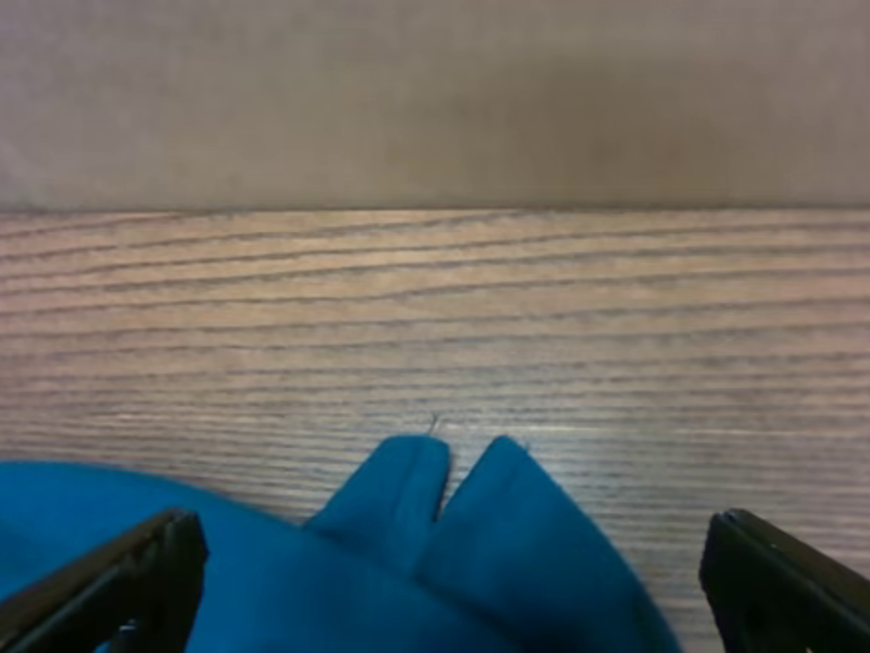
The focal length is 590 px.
remaining end effector advance to the blue fabric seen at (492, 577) in cm? Use a full sentence. Answer: The blue fabric lies ahead of the gripper tips, along the gripper axis, by 3.8 cm.
Sideways, where's the blue fabric compared to the fingertips in cm? Use a full sentence. Answer: Lining my fingers up with the blue fabric takes a sideways move of 1.0 cm to the right.
